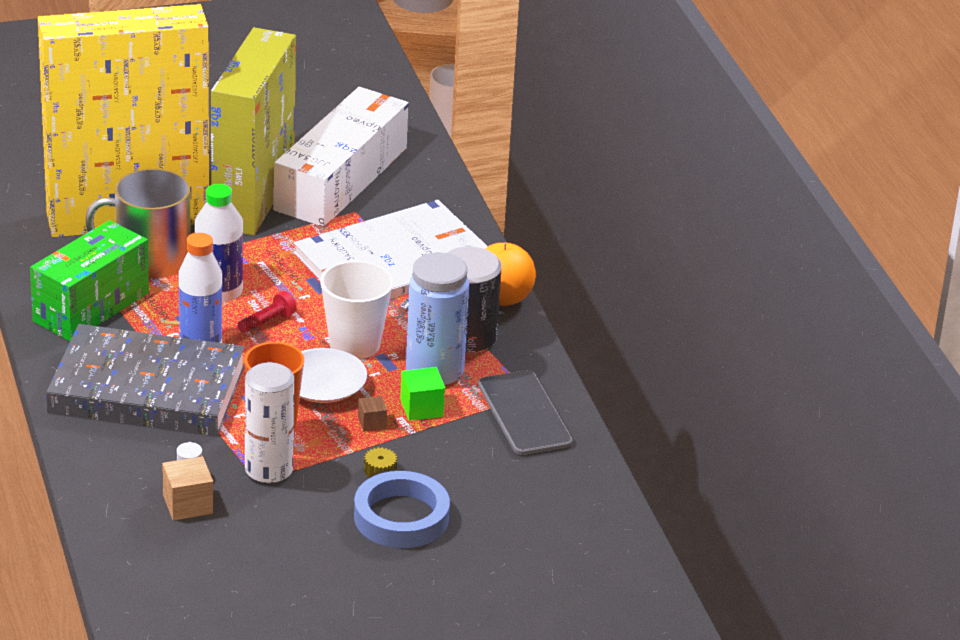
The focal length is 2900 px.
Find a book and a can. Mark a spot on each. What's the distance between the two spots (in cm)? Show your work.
Book: pixel (146, 380), depth ≈ 332.3 cm
Can: pixel (269, 422), depth ≈ 317.3 cm
Offset in the image plane ≈ 15.8 cm
Depth offset = 332.3 - 317.3 = 15.0 cm
Total distance = √(offset in the image plane² + depth offset²) = √(15.8² + 15.0²) = 21.8 cm
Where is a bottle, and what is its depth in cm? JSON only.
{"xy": [224, 237], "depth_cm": 345.3}
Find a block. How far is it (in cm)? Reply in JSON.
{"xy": [372, 413], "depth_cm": 330.0}
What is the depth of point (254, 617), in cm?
304.7
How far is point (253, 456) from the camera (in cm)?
320.8
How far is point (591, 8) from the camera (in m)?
3.951
